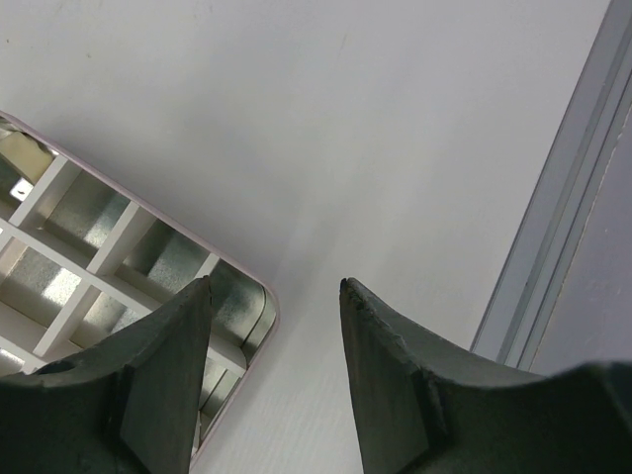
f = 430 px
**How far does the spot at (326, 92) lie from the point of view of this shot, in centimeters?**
I'd estimate 28.2cm.

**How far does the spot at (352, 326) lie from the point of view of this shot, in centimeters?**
I'd estimate 12.4cm.

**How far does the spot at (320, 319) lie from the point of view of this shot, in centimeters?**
I'd estimate 27.9cm.

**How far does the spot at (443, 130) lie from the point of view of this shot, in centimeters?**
I'd estimate 30.5cm.

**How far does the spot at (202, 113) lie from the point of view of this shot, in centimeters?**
I'd estimate 25.9cm.

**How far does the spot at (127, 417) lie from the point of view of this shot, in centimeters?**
I'd estimate 6.5cm.

